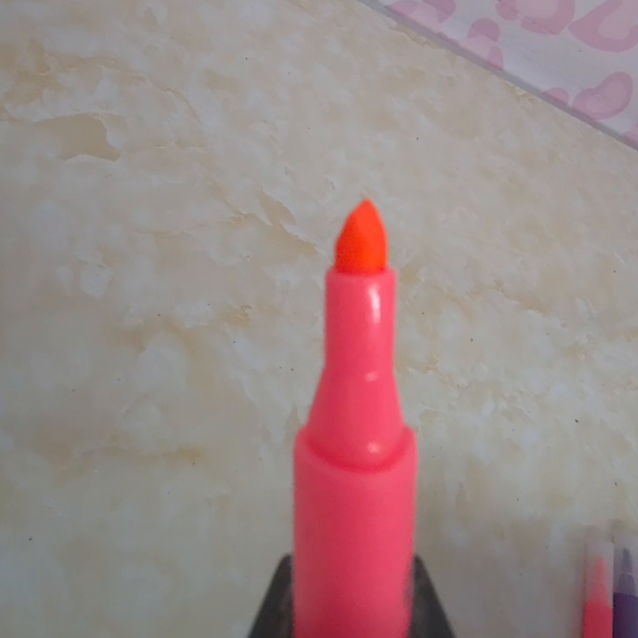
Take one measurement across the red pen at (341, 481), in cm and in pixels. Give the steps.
Physical span ≈ 1.4 cm
Edges: (295, 481), (415, 482)
Apparent span = √((415 − 295)² + (482 − 481)²) = 120 px
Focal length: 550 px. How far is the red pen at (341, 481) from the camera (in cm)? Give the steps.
Distance from the camera = focal length × physical span / apparent span = 550 × 1.4 / 120 = 6.4 cm
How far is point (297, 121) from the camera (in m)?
0.379
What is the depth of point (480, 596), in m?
0.299
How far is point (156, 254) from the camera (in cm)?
29.1
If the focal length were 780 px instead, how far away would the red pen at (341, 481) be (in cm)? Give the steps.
Distance from the camera = focal length × physical span / apparent span = 780 × 1.4 / 120 = 9.1 cm
